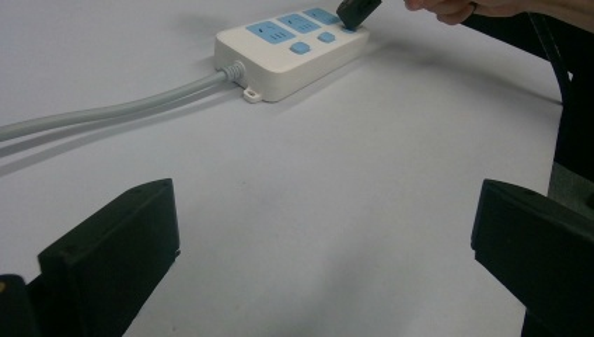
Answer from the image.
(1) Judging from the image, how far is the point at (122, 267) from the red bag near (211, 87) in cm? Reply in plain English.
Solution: I'd need a view that shows the red bag, and this one doesn't.
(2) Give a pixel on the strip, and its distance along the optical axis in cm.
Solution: (293, 49), 25.2 centimetres
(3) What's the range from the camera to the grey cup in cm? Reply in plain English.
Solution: I don't see a grey cup.
